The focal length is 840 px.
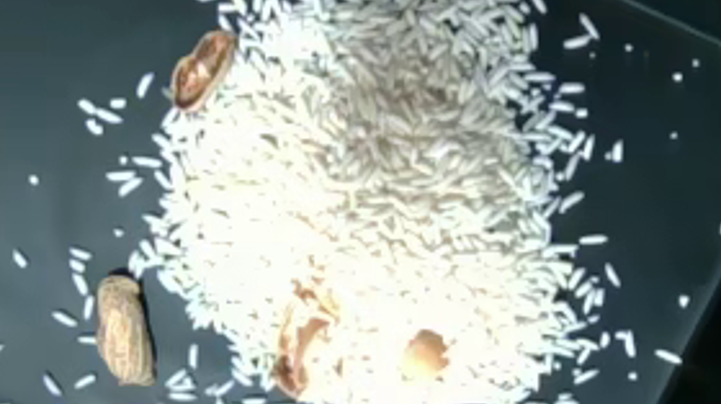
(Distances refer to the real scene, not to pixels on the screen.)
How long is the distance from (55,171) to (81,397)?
58 mm

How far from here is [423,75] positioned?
199 mm

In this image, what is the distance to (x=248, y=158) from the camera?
20.0cm

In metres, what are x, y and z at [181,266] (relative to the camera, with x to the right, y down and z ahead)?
(-0.044, 0.016, 0.206)

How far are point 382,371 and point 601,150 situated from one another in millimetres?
77

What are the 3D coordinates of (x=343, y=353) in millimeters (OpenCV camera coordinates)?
(-4, 38, 206)

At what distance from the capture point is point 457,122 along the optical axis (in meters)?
0.199

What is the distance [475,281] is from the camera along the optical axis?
0.204m

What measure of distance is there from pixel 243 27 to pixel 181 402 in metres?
0.095

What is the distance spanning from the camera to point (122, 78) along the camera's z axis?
20.1 cm

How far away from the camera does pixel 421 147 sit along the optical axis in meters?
0.197

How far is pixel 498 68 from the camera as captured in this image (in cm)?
20.1

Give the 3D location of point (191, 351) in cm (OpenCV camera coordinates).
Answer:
(-4.2, 3.8, 21.1)

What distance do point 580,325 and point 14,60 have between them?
15.2 centimetres

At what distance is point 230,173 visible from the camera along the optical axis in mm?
201

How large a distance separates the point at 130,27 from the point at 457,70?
0.253 feet

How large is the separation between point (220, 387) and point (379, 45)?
0.309 ft

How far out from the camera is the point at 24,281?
0.208 metres
